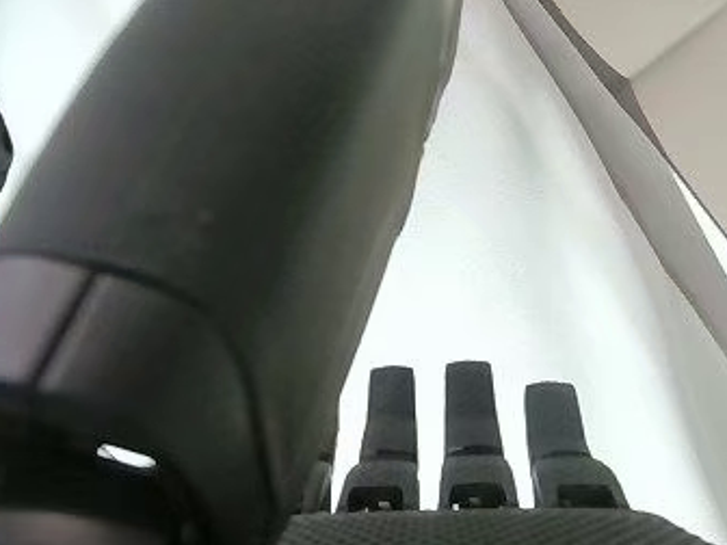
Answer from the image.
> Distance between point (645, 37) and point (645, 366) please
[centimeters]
19.2 centimeters
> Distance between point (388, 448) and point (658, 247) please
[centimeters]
31.7 centimeters
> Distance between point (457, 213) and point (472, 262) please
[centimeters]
2.8 centimeters
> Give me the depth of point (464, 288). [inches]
14.3 inches
